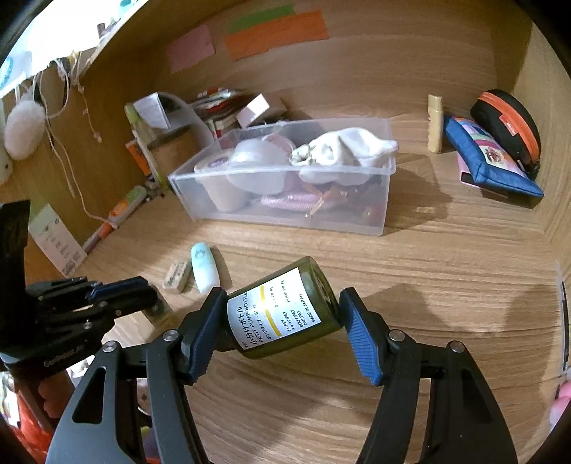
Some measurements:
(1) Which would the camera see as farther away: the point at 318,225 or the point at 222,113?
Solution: point at 222,113
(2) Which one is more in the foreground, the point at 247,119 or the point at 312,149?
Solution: point at 312,149
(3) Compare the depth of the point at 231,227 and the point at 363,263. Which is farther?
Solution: point at 231,227
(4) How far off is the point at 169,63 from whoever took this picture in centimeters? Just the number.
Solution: 36.7
